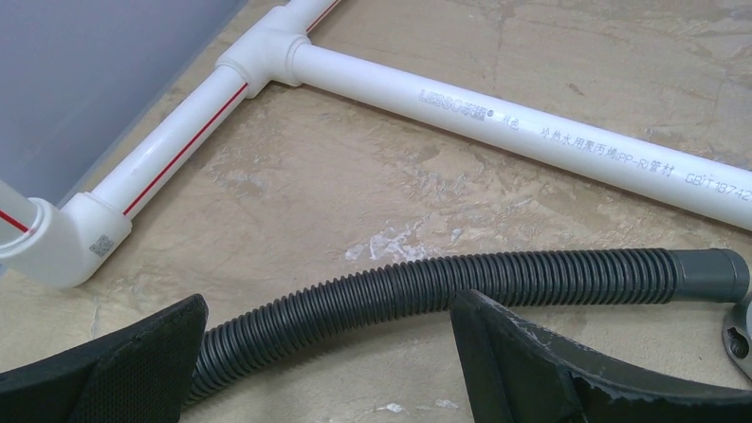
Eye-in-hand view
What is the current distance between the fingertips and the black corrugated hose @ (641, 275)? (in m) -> around 0.131m
